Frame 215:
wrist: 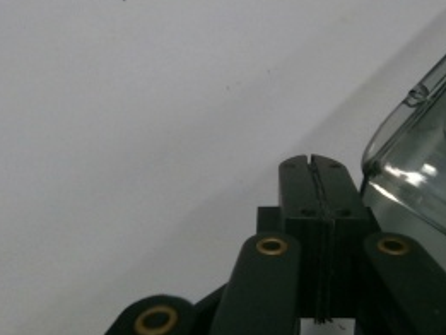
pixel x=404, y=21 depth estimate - 0.188 m
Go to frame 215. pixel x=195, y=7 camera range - 0.211 m
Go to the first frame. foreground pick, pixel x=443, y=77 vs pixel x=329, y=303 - pixel x=329, y=303
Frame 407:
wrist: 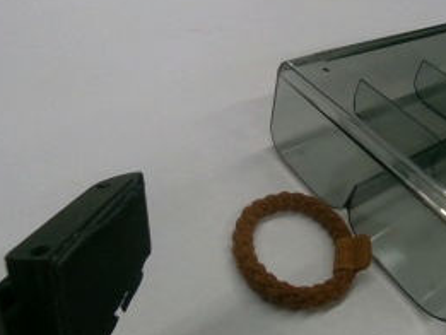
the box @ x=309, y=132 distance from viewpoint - 0.161 m
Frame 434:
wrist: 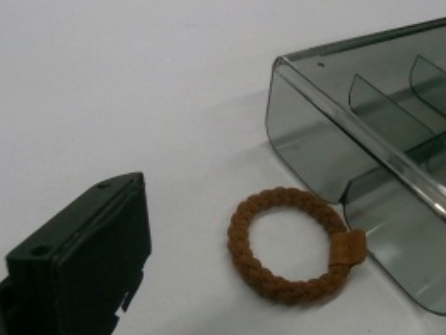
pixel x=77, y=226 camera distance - 0.070 m
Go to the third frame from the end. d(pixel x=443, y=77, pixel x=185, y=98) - 0.120 m
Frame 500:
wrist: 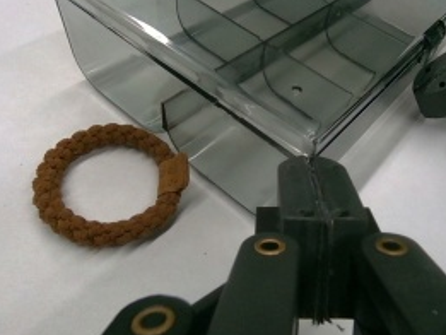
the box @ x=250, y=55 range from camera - 0.169 m
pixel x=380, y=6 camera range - 0.237 m
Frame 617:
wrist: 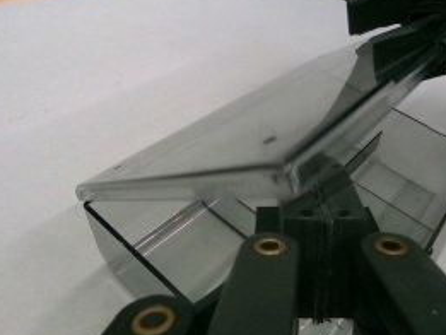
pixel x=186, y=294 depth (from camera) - 0.182 m
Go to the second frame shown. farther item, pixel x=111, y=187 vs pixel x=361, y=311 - pixel x=361, y=311
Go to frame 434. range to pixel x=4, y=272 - 0.144 m
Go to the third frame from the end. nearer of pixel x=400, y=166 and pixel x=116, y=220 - pixel x=116, y=220
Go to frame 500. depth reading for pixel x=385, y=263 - 0.062 m
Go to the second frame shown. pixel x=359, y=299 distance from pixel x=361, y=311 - 0.005 m
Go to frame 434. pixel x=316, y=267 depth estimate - 0.148 m
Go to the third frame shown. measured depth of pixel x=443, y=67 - 0.255 m
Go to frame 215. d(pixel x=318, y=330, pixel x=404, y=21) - 0.170 m
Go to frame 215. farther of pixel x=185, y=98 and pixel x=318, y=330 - pixel x=185, y=98
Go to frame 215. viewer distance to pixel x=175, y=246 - 0.127 m
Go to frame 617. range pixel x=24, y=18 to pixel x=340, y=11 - 0.353 m
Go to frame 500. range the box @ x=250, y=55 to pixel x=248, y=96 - 0.061 m
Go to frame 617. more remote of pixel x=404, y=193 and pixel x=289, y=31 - pixel x=289, y=31
